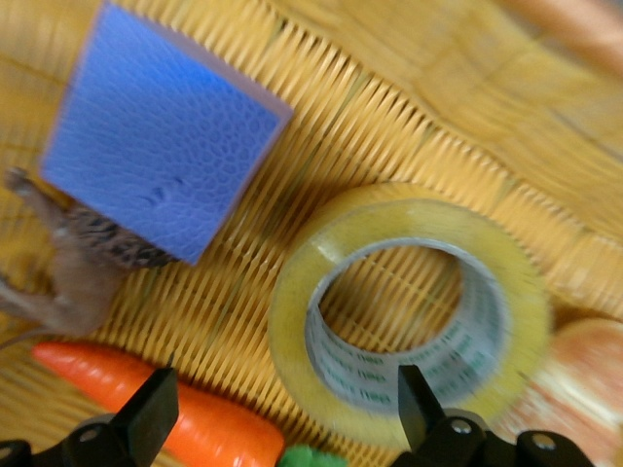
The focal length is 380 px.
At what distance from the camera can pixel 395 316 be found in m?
0.19

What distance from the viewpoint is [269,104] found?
128mm

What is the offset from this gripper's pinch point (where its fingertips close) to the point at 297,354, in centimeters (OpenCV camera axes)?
(0.4, -1.1, -1.0)

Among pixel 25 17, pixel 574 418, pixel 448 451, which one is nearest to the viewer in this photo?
pixel 448 451

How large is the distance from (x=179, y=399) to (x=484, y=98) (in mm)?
201

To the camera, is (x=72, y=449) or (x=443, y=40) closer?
(x=72, y=449)

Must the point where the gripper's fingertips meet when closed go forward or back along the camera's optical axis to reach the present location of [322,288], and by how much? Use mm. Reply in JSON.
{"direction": "back", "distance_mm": 21}

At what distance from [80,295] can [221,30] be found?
13.7 centimetres

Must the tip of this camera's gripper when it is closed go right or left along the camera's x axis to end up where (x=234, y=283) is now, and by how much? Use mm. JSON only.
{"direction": "left", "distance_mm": 30}

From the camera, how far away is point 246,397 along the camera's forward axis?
0.21m

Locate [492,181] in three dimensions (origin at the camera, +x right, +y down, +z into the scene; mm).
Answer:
(82, -25, 172)

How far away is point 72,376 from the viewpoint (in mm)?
194

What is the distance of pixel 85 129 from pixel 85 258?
0.07 meters

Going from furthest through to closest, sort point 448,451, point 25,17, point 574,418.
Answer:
1. point 574,418
2. point 25,17
3. point 448,451

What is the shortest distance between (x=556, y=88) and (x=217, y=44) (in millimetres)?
133

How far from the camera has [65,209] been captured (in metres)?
0.17

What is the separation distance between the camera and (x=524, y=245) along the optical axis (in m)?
0.18

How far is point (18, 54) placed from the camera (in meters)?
0.15

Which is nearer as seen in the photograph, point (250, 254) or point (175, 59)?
point (175, 59)

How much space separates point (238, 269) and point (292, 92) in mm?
89

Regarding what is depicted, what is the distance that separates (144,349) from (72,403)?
0.145ft

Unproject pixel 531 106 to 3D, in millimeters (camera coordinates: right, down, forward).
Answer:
(77, -45, 132)

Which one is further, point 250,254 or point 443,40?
point 250,254

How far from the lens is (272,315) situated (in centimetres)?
14.8

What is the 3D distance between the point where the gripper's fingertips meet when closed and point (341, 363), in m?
0.03

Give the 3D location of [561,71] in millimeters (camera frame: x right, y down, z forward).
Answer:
(76, -50, 114)

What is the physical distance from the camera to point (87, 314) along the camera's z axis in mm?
182
